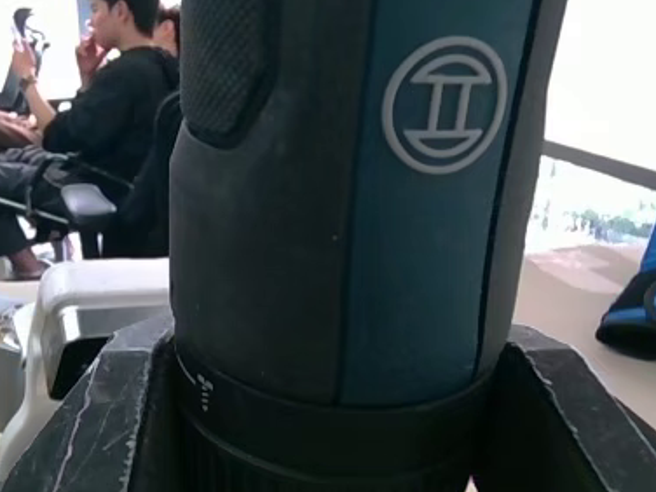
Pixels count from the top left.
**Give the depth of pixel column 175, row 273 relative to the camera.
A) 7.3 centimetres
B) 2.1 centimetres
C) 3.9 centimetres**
A

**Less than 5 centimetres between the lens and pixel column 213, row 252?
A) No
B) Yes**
A

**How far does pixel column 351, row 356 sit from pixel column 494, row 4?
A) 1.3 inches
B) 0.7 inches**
A

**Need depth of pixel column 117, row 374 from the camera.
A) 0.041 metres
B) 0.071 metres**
B

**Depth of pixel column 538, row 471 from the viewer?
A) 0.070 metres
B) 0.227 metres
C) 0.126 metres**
A

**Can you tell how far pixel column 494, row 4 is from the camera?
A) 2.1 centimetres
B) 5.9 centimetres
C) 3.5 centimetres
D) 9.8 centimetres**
B

